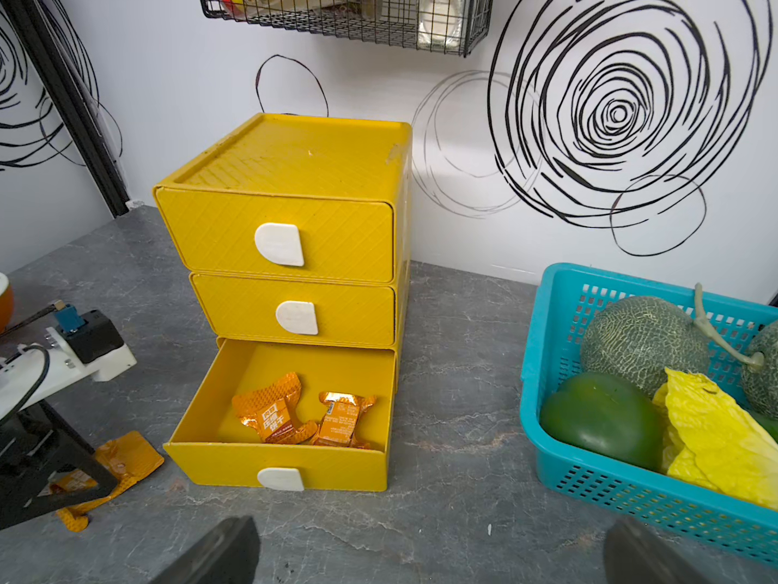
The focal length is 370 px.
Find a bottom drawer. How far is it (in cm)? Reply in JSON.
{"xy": [217, 451], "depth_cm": 30.6}
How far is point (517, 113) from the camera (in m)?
0.509
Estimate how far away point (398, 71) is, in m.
0.517
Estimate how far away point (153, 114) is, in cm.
65.2
